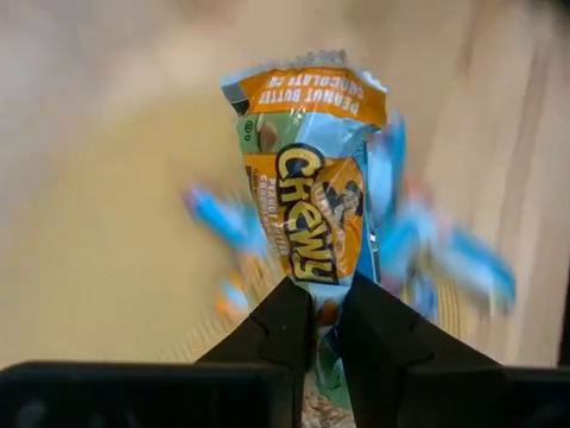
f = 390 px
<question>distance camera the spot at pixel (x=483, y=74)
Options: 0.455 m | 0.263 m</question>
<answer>0.455 m</answer>
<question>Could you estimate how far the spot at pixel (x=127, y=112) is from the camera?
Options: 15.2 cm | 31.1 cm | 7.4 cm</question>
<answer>31.1 cm</answer>
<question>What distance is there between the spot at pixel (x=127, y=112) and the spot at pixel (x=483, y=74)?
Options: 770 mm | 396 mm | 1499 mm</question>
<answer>396 mm</answer>
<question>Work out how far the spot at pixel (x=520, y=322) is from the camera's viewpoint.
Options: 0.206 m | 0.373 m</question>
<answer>0.373 m</answer>
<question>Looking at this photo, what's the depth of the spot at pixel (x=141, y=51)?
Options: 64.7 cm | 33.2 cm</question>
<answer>33.2 cm</answer>
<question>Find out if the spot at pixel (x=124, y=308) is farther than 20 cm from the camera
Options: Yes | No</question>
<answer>Yes</answer>
